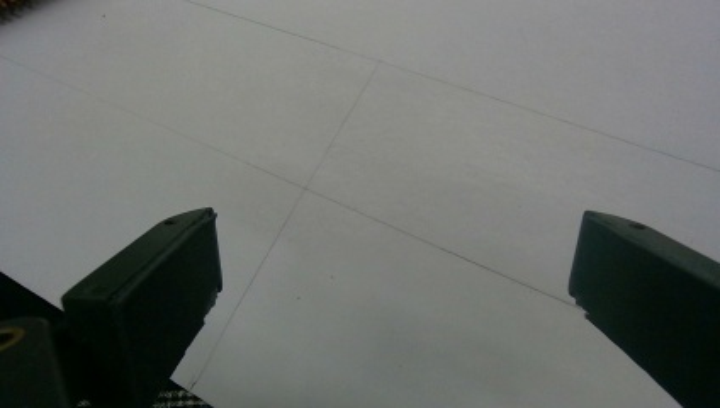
<question>From where this photo was taken, how far away is the spot at (x=449, y=374) in metres?</question>
<answer>0.161</answer>
<question>Let me know the depth of the spot at (x=245, y=79). I need it in metres.</question>
<answer>0.229</answer>
<question>Not the pixel distance, the real one: how far is the spot at (x=547, y=378) from the spot at (x=328, y=116) in metres?</question>
<answer>0.169</answer>
<question>0.08 m: is the spot at (x=231, y=160) farther than that from the camera? Yes or no?</question>
<answer>Yes</answer>
